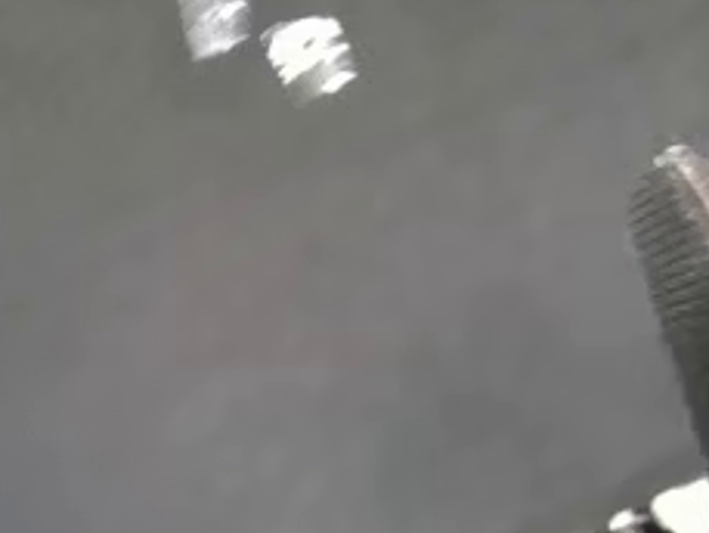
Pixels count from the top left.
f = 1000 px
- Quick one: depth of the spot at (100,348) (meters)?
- 0.308 m
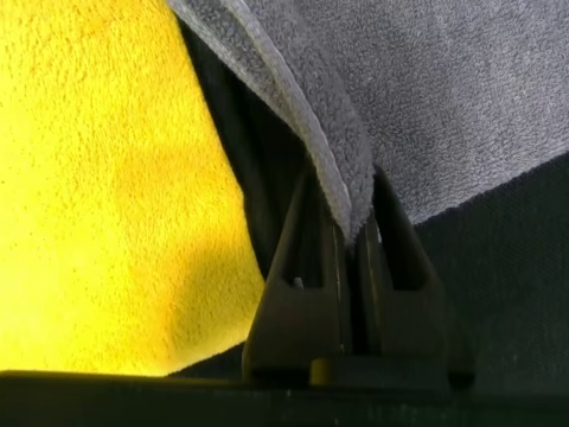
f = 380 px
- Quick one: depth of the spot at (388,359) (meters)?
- 0.067 m
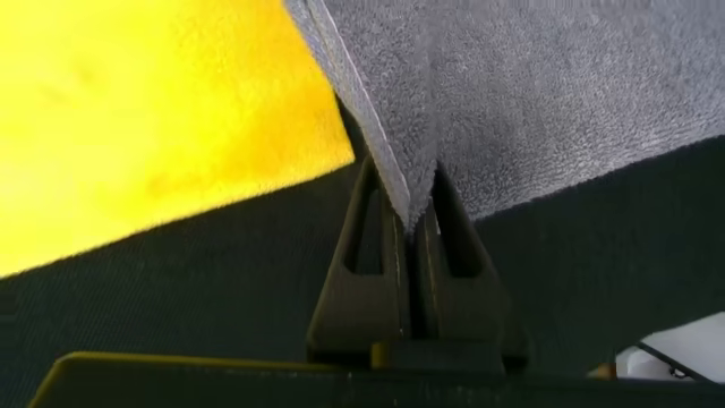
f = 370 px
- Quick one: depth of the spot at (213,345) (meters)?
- 0.165 m
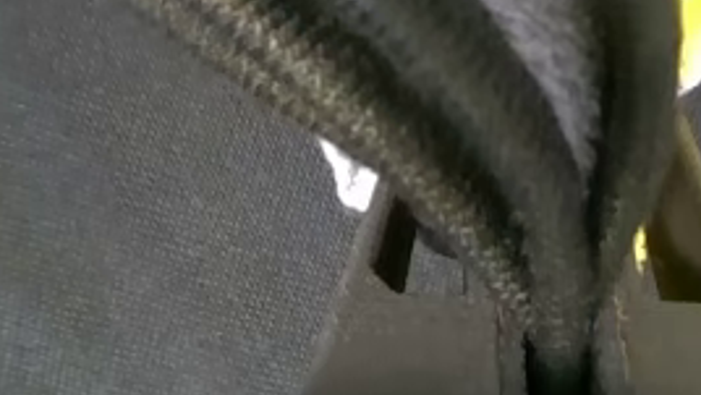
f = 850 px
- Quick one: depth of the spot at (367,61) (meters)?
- 0.070 m
